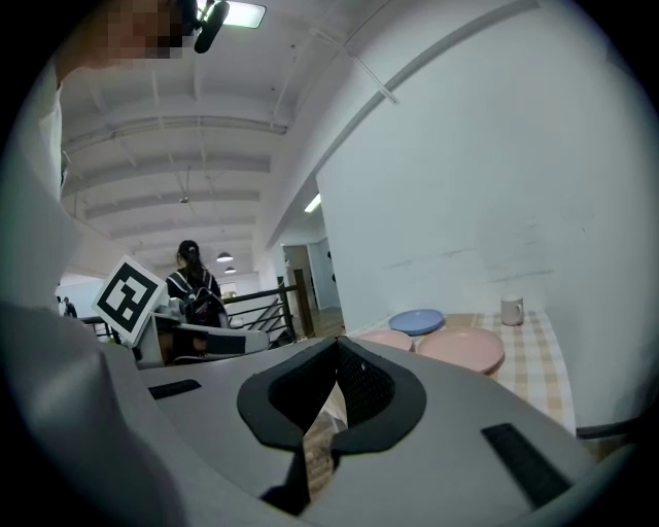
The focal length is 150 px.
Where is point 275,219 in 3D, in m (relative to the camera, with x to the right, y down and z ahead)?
(-1.134, -0.773, 2.731)

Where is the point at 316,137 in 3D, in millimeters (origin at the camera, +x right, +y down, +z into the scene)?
(-203, -1276, 1345)

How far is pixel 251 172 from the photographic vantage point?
9.692 ft

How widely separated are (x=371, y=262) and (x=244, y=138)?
2.999m

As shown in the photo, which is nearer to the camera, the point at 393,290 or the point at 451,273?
the point at 451,273

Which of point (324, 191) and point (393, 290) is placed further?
point (324, 191)

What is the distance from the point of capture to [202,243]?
4.486 m

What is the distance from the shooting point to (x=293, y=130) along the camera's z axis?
1798 mm

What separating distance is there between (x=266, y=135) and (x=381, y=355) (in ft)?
10.867

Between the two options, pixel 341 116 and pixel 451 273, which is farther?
pixel 341 116

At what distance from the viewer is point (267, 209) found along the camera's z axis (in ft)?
10.736

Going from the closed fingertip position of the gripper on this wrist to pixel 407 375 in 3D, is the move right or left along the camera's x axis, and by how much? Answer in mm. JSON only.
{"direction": "right", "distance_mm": 39}

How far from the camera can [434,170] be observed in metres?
0.619

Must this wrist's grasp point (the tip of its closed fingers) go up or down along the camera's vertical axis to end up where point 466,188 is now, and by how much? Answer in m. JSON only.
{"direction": "up", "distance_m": 0.365}

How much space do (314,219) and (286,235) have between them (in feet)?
3.409

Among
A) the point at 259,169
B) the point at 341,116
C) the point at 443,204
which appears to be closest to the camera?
the point at 443,204

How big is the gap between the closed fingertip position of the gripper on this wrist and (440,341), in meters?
0.519

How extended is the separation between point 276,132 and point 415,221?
8.419ft

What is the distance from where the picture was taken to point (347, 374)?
88 mm

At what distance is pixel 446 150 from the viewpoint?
54.6 cm

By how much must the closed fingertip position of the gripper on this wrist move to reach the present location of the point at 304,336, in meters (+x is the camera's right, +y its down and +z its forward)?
(-0.534, 1.216, 2.339)

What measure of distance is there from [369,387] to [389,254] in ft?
2.951

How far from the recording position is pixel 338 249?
1.330 metres

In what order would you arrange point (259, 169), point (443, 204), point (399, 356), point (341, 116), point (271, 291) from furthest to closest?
point (259, 169), point (271, 291), point (341, 116), point (443, 204), point (399, 356)

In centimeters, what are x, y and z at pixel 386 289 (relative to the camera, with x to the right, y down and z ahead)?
(32.0, 18.2, 95.3)

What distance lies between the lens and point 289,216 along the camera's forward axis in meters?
2.493

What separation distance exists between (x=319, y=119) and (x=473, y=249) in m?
1.757
